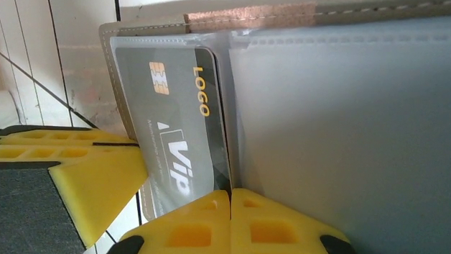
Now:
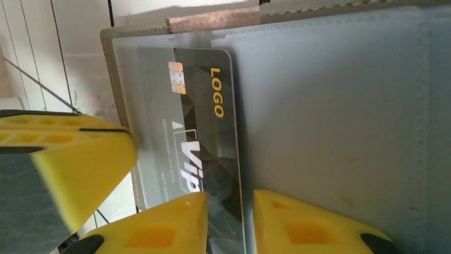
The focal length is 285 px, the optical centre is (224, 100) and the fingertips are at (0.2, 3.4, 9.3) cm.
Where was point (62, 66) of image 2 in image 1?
[58, 61]
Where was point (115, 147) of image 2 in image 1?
[128, 161]
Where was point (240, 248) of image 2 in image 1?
out of view
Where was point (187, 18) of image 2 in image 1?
[211, 14]
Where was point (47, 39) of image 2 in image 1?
[41, 31]
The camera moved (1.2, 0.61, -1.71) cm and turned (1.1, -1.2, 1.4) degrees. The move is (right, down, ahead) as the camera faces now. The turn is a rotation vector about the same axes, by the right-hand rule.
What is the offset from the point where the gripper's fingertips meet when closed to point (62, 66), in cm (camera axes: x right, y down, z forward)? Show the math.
Same point in image 1: (58, 61)
Lens distortion: small
With the camera's turn undone = (58, 61) rotated by (-1.1, 1.2, -1.4) degrees = (65, 71)
Disparity in y = 71 - 66 = 5 px, too small to triangulate
Depth by eye ~ 23.1 cm
Right of the camera ~ -13.3 cm
Down from the camera ~ -2.8 cm
Offset = (right, down, depth) - fingertips = (-13.3, -2.8, 23.1) - (0.2, 3.4, 9.3) = (-13.5, -6.2, 13.8) cm
Between the fingers? no
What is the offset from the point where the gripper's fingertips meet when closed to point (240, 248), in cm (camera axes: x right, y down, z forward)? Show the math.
Same point in image 1: out of view, so can't triangulate
Depth by eye ~ 10.3 cm
Right of the camera = (x - centre x) * depth / focal length = (240 - 224) * 10.3 / 285 = 0.6 cm
Down from the camera = (y - centre y) * depth / focal length = (248 - 100) * 10.3 / 285 = 5.3 cm
Offset = (right, down, depth) - fingertips = (0.6, 5.3, 10.3) - (0.2, 3.4, 9.3) = (0.4, 1.9, 1.0) cm
Between the fingers? no
